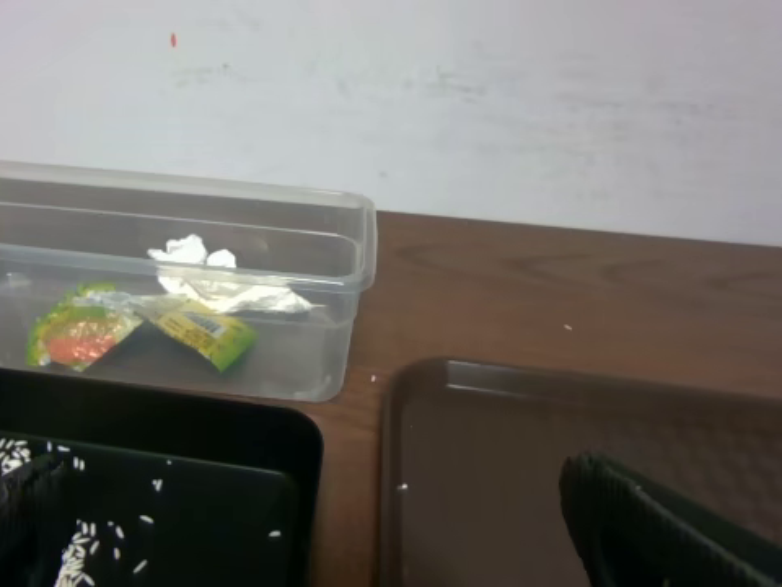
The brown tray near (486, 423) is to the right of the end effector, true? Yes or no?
yes
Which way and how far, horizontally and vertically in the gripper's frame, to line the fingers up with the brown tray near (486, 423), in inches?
Go 4.3 in to the right and 5.9 in down.
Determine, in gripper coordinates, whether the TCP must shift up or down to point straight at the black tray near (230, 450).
In the gripper's own frame, the vertical direction toward the black tray near (230, 450) is down.
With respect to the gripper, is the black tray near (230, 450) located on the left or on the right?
Left for the black tray near (230, 450).
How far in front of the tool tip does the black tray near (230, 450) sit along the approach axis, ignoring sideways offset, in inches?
The black tray near (230, 450) is 6.0 in ahead.
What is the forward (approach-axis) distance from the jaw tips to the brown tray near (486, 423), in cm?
Still 19.5 cm.
